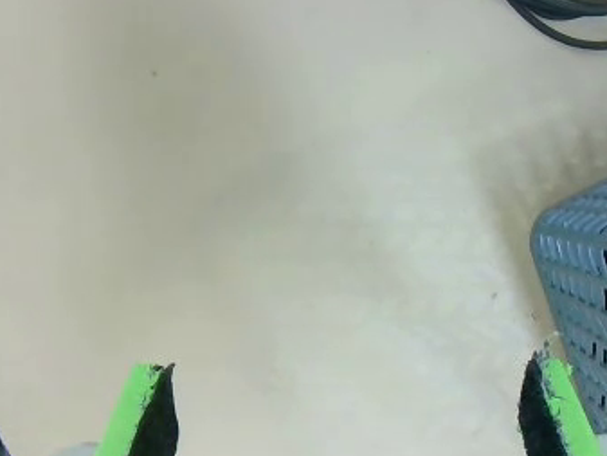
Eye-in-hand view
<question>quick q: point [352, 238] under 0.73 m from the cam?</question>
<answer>Yes</answer>
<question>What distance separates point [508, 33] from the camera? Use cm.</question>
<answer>31.2</answer>
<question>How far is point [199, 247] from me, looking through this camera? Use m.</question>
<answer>0.317</answer>
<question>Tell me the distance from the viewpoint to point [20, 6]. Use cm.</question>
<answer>30.0</answer>
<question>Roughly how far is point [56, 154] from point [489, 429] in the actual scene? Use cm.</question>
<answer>26.9</answer>
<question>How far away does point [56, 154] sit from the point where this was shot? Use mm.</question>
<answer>309</answer>
